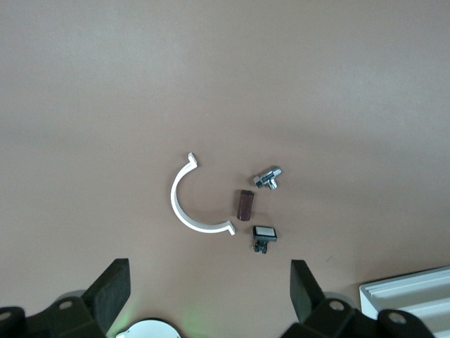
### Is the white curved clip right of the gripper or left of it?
left

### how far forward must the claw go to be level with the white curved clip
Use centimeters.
42.2 cm

